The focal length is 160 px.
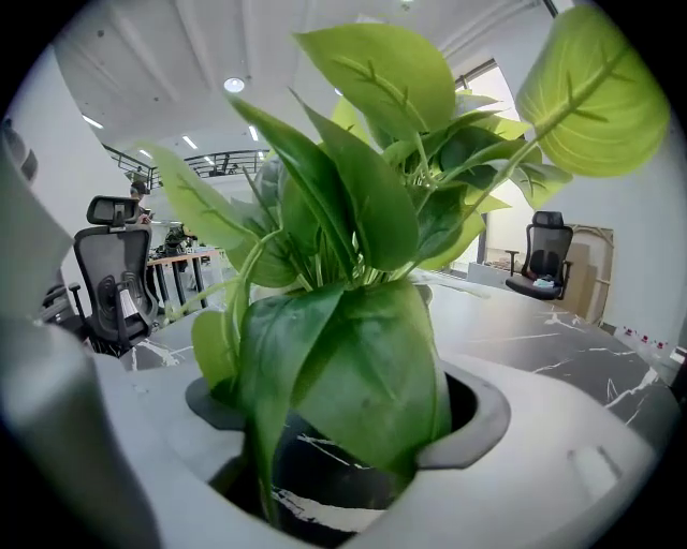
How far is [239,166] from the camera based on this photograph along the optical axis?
4.202m
